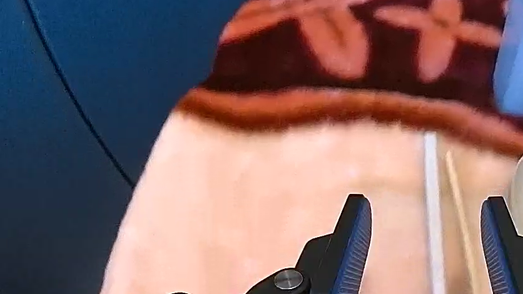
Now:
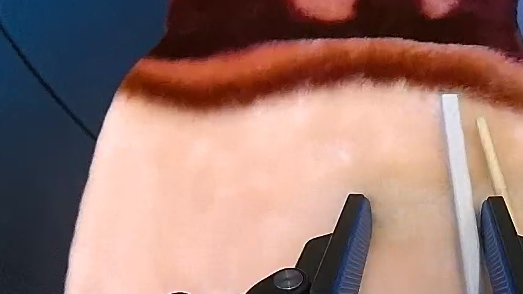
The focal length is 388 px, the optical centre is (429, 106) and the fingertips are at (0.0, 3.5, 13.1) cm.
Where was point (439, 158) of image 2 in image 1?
[419, 179]
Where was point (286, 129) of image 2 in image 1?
[311, 151]
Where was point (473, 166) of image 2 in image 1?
[442, 186]
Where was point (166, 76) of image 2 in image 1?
[218, 103]
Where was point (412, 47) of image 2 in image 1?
[407, 100]
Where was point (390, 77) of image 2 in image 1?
[389, 120]
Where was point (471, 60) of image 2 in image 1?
[449, 112]
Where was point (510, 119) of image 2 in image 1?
[474, 154]
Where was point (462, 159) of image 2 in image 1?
[435, 181]
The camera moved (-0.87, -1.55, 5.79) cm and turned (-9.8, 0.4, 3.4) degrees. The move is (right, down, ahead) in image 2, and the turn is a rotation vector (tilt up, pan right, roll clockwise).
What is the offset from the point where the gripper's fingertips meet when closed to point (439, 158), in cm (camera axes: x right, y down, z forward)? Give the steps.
Match in image 1: (419, 179)
Lens distortion: small
Without the rotation = (419, 179) rotated by (9.8, -0.4, -3.4) degrees = (419, 112)
Parallax in y = 112 - 158 = -46 px
Pixels from centre = 112 - 106 = 6 px
Depth = (focal length · move down - pixels from centre · move ahead) / parallax = (388 · (-1.55) - 6 · 5.79) / (-46) = (-601.4 - 34.74) / (-46) = -636.14 / (-46) = 13.8 cm
Right of the camera = (x - centre x) · depth / focal length = (439 - 429) · 13.8 / 388 = 0.4 cm
Down from the camera = (y - centre y) · depth / focal length = (158 - 106) · 13.8 / 388 = 1.8 cm
Offset = (right, down, depth) - fingertips = (0.4, 1.8, 13.8) - (0.0, 3.5, 13.1) = (0.4, -1.7, 0.7) cm
Between the fingers? maybe
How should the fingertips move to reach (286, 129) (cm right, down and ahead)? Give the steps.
Match in image 1: (311, 151)
Lens distortion: small
Without the rotation = (311, 151) rotated by (9.8, -0.4, -3.4) degrees = (310, 91)
Parallax in y = 91 - 129 = -38 px
Pixels from centre = 91 - 106 = -15 px
Depth = (focal length · move down - pixels from centre · move ahead) / parallax = (388 · (-1.55) - (-15) · 5.79) / (-38) = (-601.4 - (-86.85)) / (-38) = -514.55 / (-38) = 13.5 cm
Right of the camera ≈ -5.3 cm
Down from the camera ≈ 0.9 cm
Offset = (right, down, depth) - fingertips = (-5.3, 0.9, 13.5) - (0.0, 3.5, 13.1) = (-5.3, -2.6, 0.4) cm
Between the fingers? no
